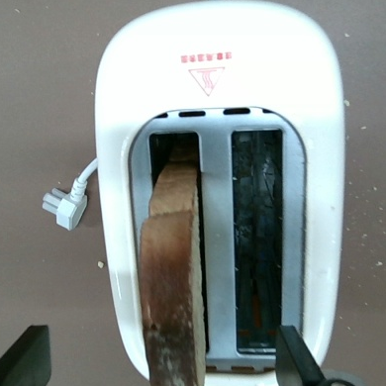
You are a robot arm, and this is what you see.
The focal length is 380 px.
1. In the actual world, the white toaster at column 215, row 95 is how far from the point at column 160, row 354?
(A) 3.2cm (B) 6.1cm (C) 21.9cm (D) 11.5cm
(D) 11.5cm
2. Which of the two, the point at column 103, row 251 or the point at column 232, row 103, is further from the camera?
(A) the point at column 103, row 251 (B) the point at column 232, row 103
(A) the point at column 103, row 251
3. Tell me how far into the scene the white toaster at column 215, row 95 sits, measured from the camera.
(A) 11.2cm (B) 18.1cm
(B) 18.1cm
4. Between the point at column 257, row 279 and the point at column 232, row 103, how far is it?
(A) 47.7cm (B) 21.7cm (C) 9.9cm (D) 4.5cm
(C) 9.9cm
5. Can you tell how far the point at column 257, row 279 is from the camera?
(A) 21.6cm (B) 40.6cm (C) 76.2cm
(A) 21.6cm
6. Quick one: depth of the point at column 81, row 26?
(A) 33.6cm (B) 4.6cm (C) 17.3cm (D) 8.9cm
(A) 33.6cm
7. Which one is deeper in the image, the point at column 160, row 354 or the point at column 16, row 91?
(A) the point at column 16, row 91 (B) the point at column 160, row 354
(A) the point at column 16, row 91
